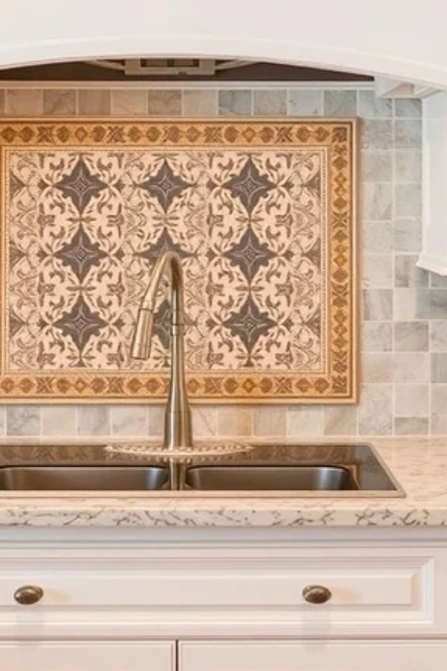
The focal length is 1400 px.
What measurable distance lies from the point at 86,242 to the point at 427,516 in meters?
1.08

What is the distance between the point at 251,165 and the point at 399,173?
13.0 inches

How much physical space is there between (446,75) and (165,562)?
1.05 m

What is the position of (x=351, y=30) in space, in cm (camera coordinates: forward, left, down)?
(265, -24, -57)

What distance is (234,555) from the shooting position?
2.50 m

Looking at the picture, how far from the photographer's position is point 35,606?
249 centimetres

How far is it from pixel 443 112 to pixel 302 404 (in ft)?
2.37

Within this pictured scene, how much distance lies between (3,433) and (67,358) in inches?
8.7

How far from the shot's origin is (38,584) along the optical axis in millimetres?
2488

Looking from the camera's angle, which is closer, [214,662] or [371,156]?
[214,662]

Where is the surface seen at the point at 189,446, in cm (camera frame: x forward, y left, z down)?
(302, 7, 24)

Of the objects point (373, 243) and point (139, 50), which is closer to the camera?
point (139, 50)

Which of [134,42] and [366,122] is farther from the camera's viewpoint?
[366,122]

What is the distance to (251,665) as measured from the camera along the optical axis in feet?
8.21

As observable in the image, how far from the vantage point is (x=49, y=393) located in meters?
3.13

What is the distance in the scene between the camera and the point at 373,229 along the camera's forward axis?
3142 millimetres

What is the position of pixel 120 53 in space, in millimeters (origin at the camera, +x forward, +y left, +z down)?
(2641, 194, -531)

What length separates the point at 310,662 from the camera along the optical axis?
2.51 meters

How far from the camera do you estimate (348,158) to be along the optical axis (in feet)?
10.3

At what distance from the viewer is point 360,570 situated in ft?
8.26

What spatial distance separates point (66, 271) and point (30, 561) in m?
0.84
